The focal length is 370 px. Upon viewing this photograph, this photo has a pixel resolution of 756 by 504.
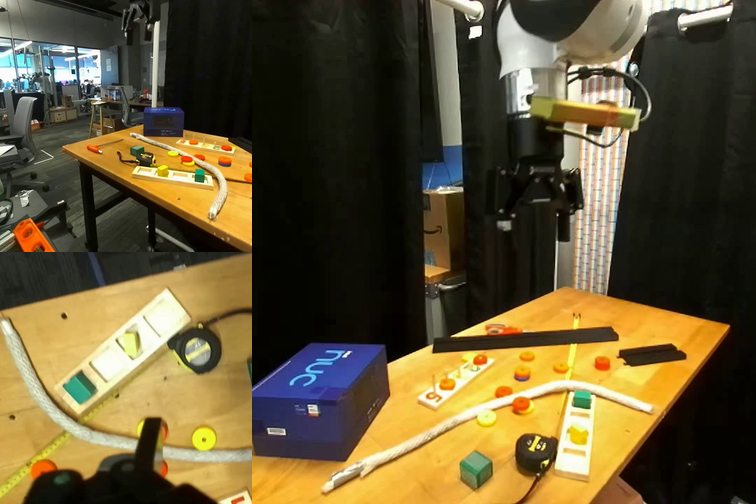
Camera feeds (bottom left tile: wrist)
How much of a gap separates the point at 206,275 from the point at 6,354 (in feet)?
1.006

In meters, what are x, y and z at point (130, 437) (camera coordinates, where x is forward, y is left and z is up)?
(0.570, -0.008, -0.091)

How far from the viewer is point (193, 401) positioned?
1.783 feet

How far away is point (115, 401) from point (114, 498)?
446 mm

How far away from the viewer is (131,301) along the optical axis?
524mm

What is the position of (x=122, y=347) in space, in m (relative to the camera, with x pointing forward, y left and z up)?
(0.540, 0.004, 0.044)

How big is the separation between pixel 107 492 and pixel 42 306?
0.463 metres

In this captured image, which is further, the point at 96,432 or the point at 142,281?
the point at 96,432

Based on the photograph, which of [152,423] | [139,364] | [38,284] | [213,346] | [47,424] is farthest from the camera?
[38,284]

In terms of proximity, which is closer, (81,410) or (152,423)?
(152,423)

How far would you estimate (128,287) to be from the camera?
519 millimetres

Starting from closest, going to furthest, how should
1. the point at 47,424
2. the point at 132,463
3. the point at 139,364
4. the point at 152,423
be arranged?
1. the point at 132,463
2. the point at 152,423
3. the point at 139,364
4. the point at 47,424

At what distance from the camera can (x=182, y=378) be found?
0.538 m

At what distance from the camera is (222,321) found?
0.511 metres

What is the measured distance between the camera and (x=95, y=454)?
58.6 cm

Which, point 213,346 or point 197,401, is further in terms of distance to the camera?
point 197,401

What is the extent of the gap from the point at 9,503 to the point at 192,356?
382mm

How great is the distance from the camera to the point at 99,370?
0.547 meters

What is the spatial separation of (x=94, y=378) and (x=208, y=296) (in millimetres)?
201

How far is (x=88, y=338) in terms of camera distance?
1.791 feet

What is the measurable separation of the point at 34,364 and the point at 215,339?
0.265 metres

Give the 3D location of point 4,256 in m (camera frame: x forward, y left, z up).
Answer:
(1.429, 0.427, 0.437)

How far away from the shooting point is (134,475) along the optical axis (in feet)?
0.367
